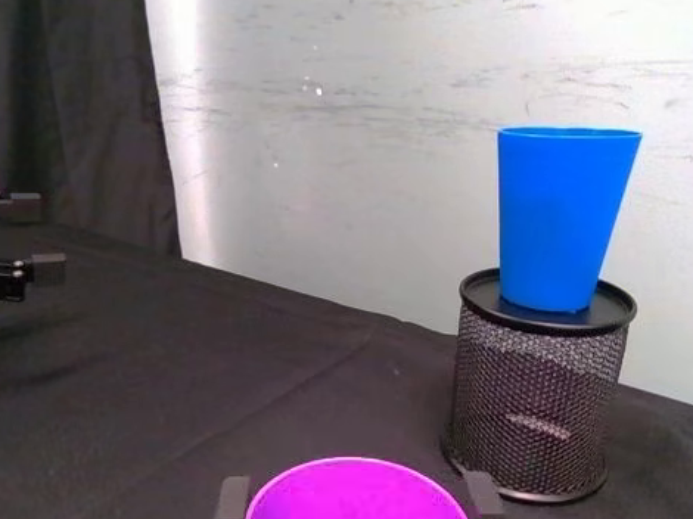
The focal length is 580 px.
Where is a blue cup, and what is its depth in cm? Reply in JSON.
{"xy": [561, 176], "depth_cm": 25.0}
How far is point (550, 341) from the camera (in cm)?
25.8
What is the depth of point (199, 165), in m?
1.045
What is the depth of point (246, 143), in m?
0.959
